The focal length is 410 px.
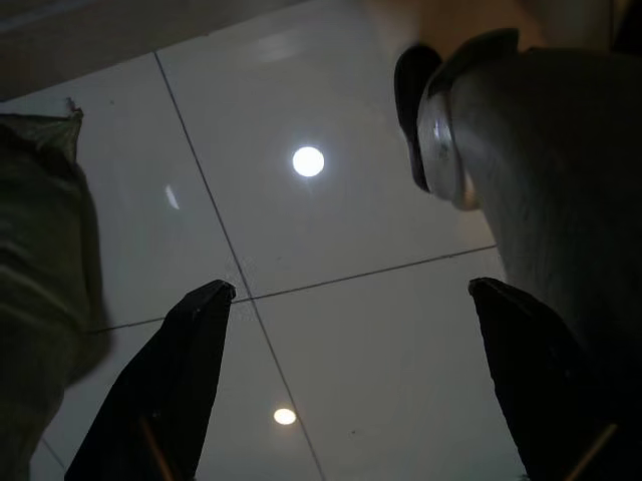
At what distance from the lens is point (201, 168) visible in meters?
0.595

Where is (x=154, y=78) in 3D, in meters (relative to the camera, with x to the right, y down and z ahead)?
(-0.228, -0.218, 0.544)

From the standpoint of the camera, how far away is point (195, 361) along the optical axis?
0.263ft

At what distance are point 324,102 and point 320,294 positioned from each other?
0.298m

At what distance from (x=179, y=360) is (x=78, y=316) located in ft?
1.939

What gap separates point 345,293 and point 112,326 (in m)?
0.396

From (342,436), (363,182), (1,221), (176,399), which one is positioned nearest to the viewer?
(176,399)

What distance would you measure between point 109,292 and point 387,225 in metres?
0.456

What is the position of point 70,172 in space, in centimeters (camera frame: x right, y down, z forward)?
(-35.4, -9.7, 56.6)

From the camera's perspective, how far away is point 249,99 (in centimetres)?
55.4

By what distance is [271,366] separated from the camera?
735 millimetres

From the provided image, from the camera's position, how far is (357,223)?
62.0 centimetres

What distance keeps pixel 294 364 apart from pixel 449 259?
32.8cm

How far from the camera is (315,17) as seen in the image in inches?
19.96

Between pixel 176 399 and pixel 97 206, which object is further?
pixel 97 206

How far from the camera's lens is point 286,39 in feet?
1.706

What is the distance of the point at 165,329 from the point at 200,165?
546 mm

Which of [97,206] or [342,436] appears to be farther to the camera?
[342,436]

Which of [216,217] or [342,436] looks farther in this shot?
[342,436]

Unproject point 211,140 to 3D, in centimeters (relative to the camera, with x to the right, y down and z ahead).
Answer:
(-16.2, -14.3, 57.9)

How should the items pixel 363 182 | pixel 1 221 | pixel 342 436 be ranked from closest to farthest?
pixel 1 221 < pixel 363 182 < pixel 342 436

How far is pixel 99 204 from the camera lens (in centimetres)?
60.1

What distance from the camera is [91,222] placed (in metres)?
0.610
